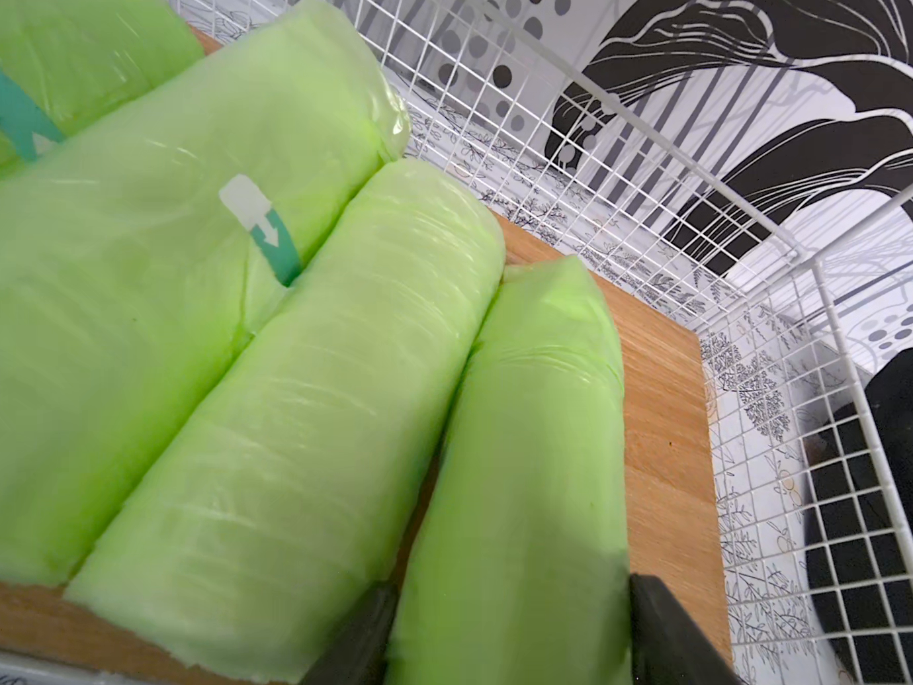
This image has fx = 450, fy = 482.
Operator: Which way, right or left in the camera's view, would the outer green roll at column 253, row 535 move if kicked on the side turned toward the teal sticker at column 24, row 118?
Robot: Right.
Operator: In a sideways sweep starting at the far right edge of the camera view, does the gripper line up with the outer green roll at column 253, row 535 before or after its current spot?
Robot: After.
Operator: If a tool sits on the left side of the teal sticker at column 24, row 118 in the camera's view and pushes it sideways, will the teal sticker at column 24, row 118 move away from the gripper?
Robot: No.
